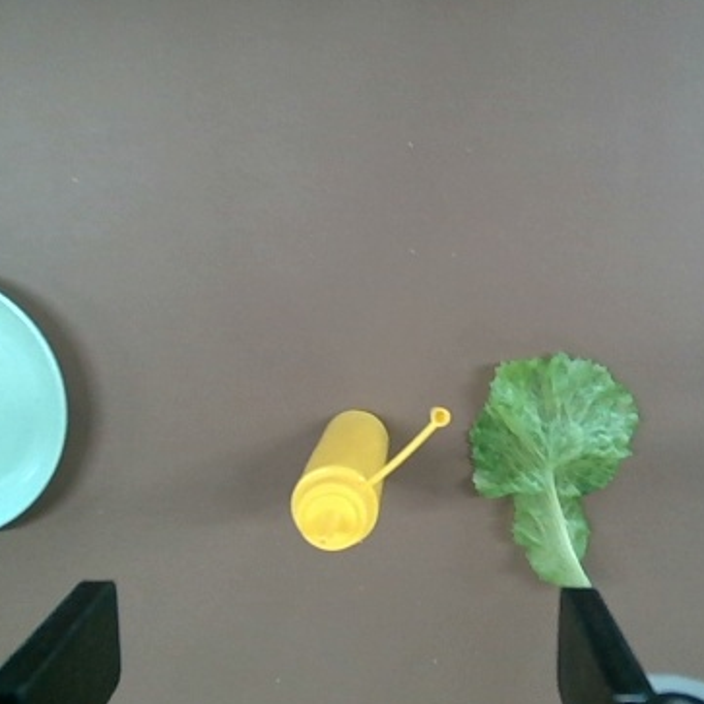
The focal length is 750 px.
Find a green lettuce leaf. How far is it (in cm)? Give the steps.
Pixel: (555, 423)
Edges: (518, 544), (576, 359)
Size in pixels = √((576 - 518)² + (544 - 359)²) = 194 px
Physical size ≈ 13.8 cm
Distance from the camera = focal length × physical size / size in pixels = 750 × 13.8 / 194 = 53.4 cm
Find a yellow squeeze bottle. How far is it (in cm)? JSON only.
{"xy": [336, 501], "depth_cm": 39.9}
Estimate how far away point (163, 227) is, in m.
0.532
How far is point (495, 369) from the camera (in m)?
0.538
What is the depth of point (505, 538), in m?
0.555
